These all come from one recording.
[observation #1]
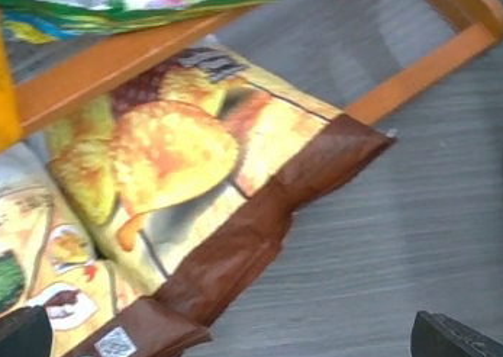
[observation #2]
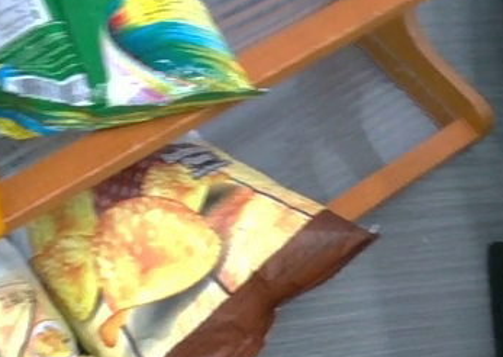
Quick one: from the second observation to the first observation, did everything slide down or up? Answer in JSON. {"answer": "up"}
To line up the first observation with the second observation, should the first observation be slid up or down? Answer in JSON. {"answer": "down"}
